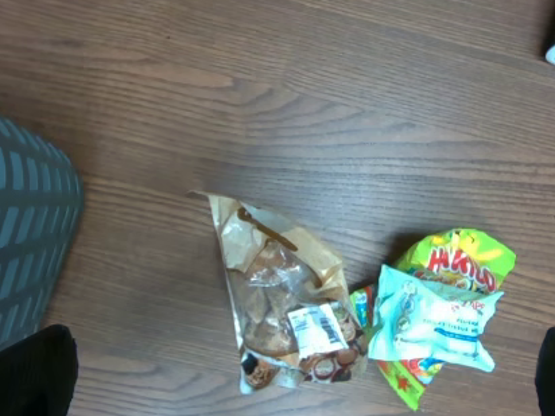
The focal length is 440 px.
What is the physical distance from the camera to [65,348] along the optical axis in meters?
0.096

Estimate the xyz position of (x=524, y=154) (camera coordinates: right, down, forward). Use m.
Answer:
(0.258, -0.056, 0.440)

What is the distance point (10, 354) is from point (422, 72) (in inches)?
17.24

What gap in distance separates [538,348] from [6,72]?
0.595 metres

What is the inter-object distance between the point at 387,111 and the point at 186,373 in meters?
0.324

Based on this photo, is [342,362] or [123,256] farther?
[123,256]

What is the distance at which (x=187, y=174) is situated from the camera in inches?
16.82

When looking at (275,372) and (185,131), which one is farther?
(185,131)

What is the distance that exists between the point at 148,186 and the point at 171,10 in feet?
0.569

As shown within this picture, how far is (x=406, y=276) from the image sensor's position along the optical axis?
1.216 feet

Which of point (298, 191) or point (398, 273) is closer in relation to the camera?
point (398, 273)

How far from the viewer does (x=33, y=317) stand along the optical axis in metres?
0.350

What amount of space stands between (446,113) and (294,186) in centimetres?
17.4

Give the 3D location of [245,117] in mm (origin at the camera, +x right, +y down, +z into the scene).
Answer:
(-30, -89, 429)

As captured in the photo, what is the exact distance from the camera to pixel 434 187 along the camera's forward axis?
437mm

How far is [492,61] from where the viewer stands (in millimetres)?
439

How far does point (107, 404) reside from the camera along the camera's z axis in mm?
425

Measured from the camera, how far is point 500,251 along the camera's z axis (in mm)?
409

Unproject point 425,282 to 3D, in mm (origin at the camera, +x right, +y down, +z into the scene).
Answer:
(128, 64, 374)

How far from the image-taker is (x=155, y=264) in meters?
0.426

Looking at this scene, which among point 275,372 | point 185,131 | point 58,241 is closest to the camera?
point 58,241

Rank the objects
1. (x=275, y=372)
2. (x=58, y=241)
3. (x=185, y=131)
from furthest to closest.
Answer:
(x=185, y=131)
(x=275, y=372)
(x=58, y=241)

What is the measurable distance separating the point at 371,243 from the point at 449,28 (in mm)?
236
